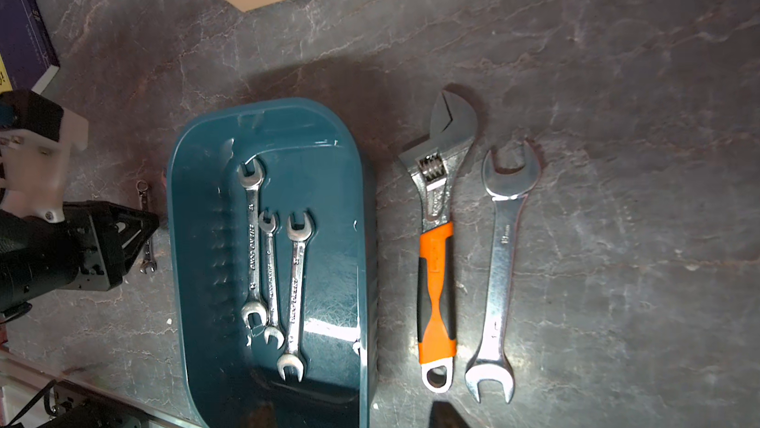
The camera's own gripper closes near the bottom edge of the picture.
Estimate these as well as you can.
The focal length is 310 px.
Q1. What's the distance between the gripper's fingertips and the silver open-ended wrench located at 289,361 in meters? Leave out the unit.
A1. 0.210

